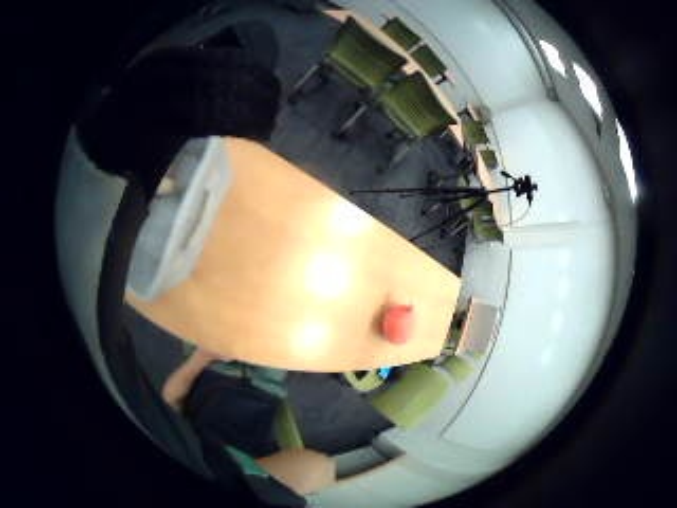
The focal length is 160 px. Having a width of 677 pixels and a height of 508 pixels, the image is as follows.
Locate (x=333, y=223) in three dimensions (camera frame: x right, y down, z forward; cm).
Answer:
(-2.5, -5.2, 38.7)

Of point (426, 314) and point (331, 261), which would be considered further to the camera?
point (426, 314)

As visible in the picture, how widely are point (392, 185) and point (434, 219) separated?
2.979 feet

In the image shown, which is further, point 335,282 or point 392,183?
point 392,183

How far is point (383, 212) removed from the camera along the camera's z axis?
1.583 m

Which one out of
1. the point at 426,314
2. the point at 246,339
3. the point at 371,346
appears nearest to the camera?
the point at 246,339

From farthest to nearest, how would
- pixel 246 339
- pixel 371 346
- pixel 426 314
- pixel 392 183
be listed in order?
pixel 392 183, pixel 426 314, pixel 371 346, pixel 246 339

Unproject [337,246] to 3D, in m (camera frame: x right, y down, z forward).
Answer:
(-0.015, 0.005, 0.393)

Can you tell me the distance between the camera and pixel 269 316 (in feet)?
1.015

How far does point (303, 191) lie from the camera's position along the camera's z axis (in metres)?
0.347

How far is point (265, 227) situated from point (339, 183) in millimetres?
1135

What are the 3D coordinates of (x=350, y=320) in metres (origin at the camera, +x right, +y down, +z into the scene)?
(0.018, 0.211, 0.416)

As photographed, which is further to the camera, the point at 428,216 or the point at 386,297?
the point at 428,216

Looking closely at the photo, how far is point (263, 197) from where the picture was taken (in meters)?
0.303

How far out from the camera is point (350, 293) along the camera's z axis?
1.358 feet

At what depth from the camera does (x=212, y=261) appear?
0.251m

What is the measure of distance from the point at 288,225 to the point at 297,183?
0.099m

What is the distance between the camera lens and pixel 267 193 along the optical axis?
307 mm

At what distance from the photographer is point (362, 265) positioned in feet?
1.427

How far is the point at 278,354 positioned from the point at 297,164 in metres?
1.230

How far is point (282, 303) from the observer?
32.4cm

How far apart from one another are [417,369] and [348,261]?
1.067 m

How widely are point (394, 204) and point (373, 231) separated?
136.2 centimetres
